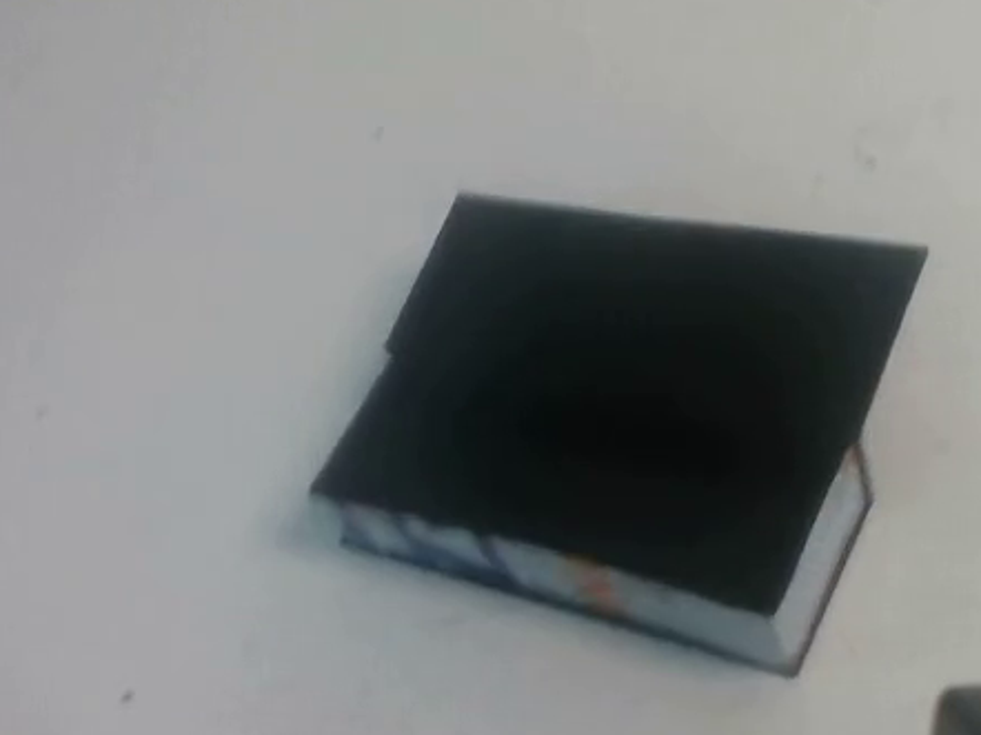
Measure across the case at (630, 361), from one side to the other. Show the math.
Physical span ~ 13.0 cm
Edge pixels: (558, 604), (673, 221)
Span in the image = sqrt((673 - 558)**2 + (604 - 221)**2) = 400 px
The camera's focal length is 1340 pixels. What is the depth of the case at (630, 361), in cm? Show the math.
Distance = focal length * physical span / span in the image = 1340 * 13.0 / 400 = 43.5 cm
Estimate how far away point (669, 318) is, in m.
0.42
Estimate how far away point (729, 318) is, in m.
0.41
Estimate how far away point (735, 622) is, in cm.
38.0
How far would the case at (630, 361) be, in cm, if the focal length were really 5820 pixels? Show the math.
Distance = focal length * physical span / span in the image = 5820 * 13.0 / 400 = 189.2 cm
